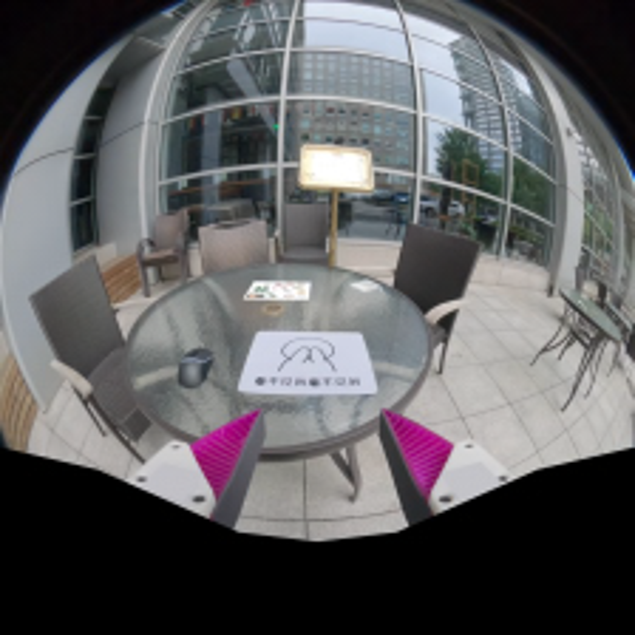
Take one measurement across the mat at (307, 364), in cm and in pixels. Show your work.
Actual size ≈ 26.7 cm
Endpoints: (245, 364), (369, 364)
Apparent size = 369 − 245 = 124 px
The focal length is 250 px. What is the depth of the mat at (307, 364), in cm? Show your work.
Depth = focal length × actual size ÷ apparent size = 250 × 26.7 ÷ 124 = 53.8 cm
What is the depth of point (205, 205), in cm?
293.7
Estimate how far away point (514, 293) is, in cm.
302.3
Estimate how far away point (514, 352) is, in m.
1.740
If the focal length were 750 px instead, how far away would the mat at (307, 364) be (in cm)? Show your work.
Depth = focal length × actual size ÷ apparent size = 750 × 26.7 ÷ 124 = 161.5 cm
